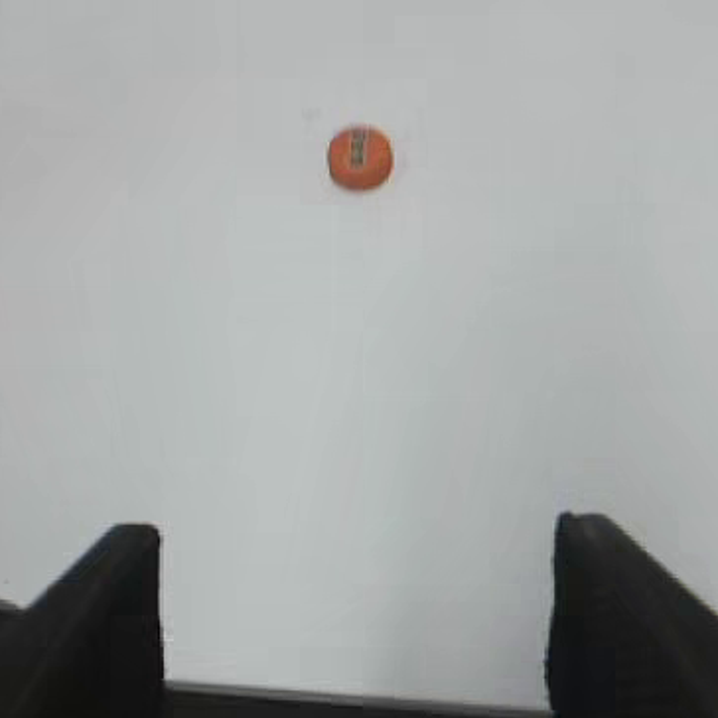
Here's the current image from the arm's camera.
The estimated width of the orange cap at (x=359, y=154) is 1.0 inches.
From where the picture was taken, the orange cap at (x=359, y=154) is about 15.6 inches away.
